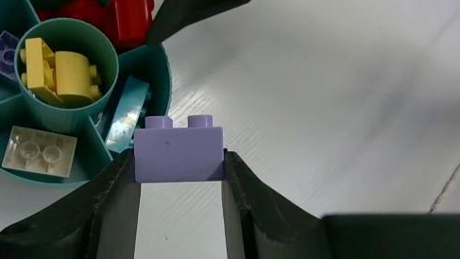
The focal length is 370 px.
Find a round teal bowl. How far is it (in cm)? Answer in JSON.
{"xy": [8, 103], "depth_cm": 24.0}
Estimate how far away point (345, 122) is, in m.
0.45
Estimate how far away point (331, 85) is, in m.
0.45
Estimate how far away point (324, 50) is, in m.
0.46
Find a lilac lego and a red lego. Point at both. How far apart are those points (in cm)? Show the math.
Lilac lego: at (170, 155), depth ≈ 13.1 cm
Red lego: at (128, 13), depth ≈ 25.2 cm
Offset across the image ≈ 9.1 cm
Depth offset = 25.2 - 13.1 = 12.1 cm
Total distance = √(offset across the image² + depth offset²) = √(9.1² + 12.1²) = 15.1 cm
